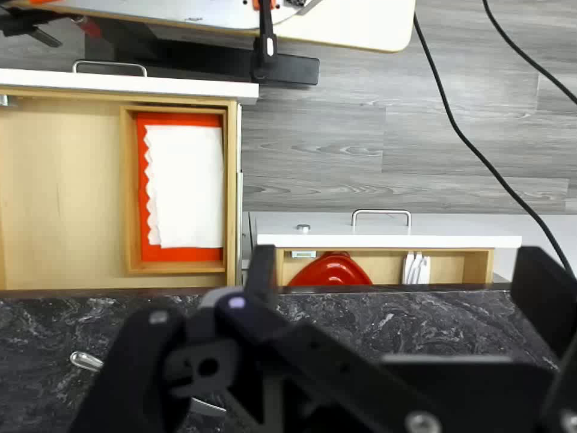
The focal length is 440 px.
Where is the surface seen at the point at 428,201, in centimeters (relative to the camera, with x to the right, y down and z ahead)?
(50.8, -5.3, 156.9)

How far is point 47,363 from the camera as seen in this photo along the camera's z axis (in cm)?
62.4

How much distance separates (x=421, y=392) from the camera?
0.270ft

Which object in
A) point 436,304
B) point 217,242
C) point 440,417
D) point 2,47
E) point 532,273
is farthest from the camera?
point 2,47

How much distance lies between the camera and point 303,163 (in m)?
1.493

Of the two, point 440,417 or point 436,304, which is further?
point 436,304

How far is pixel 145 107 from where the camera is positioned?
0.666 meters

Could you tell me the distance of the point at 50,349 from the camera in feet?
2.036

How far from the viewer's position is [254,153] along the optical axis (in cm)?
147.1

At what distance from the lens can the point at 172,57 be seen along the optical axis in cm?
123.1

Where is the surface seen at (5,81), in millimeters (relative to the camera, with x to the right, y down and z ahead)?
(-376, -180, 612)

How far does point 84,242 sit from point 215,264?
22.1 cm

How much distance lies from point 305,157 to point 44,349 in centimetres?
102.7

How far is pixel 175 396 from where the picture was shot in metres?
0.108

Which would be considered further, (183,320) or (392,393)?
(183,320)

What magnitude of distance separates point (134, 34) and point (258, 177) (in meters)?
0.649

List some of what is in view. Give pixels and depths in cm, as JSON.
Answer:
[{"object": "wooden drawer", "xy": [55, 192], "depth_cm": 73.2}]

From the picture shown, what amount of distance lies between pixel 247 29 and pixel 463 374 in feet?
2.108
